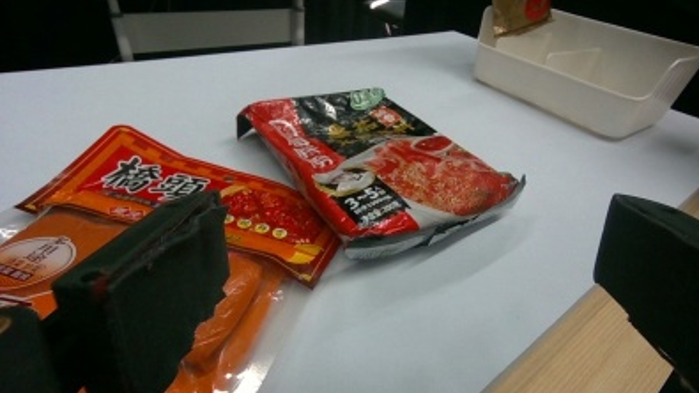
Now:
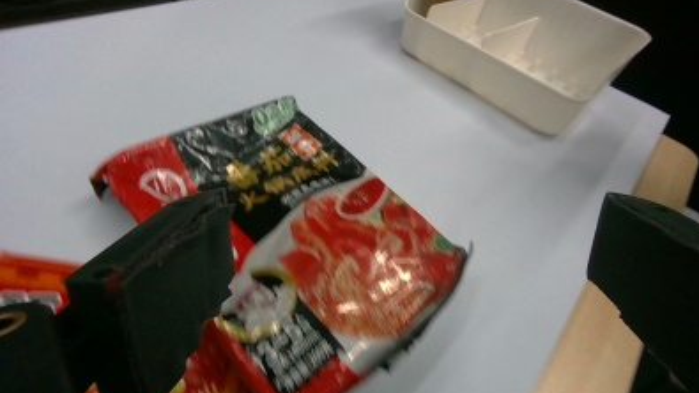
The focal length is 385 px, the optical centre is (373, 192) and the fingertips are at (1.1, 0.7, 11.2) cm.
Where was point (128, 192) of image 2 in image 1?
[262, 126]
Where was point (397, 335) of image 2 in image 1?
[454, 213]
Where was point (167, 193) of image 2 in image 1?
[286, 133]
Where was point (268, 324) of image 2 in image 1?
[353, 188]
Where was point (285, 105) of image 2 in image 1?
[376, 92]
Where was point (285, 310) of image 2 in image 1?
[367, 183]
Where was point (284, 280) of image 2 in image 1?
[367, 170]
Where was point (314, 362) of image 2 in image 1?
[385, 209]
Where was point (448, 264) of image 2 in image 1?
[502, 184]
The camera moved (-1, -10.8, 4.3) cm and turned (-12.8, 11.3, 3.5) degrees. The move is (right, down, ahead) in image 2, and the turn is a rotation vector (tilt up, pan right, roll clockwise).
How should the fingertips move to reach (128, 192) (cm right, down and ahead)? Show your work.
In image 1: (262, 126)
Lens distortion: small
With the camera's turn undone = (262, 126) rotated by (12.8, -11.3, -3.5) degrees = (155, 33)
Shift in y = 33 − 192 = -159 px
Pixels from centre = 33 − 192 = -159 px
Depth = (focal length × move down − pixels from centre × move ahead) / shift = (385 × (-10.8) − (-159) × 4.3) / (-159) = (-4158 − (-683.7)) / (-159) = -3474.3 / (-159) = 21.9 cm
Right of the camera ≈ -14.1 cm
Down from the camera ≈ 0.0 cm
Offset = (right, down, depth) − fingertips = (-14.1, 0.0, 21.9) − (1.1, 0.7, 11.2) = (-15.2, -0.7, 10.7) cm
Is that point where the fingertips would close? no
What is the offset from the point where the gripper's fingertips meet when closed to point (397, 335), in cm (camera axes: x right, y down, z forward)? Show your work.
In image 1: (454, 213)
Lens distortion: small
With the camera's turn undone = (454, 213) rotated by (12.8, -11.3, -3.5) degrees = (376, 124)
Shift in y = 124 − 335 = -211 px
Pixels from centre = 124 − 192 = -68 px
Depth = (focal length × move down − pixels from centre × move ahead) / shift = (385 × (-10.8) − (-68) × 4.3) / (-211) = (-4158 − (-292.4)) / (-211) = -3865.6 / (-211) = 18.3 cm
Right of the camera = (x − centre x) × depth / focal length = (397 − 373) × 18.3 / 385 = 1.1 cm
Down from the camera = (y − centre y) × depth / focal length = (335 − 192) × 18.3 / 385 = 6.8 cm
Offset = (right, down, depth) − fingertips = (1.1, 6.8, 18.3) − (1.1, 0.7, 11.2) = (0.0, 6.1, 7.1) cm
Is that point where the fingertips would close? no
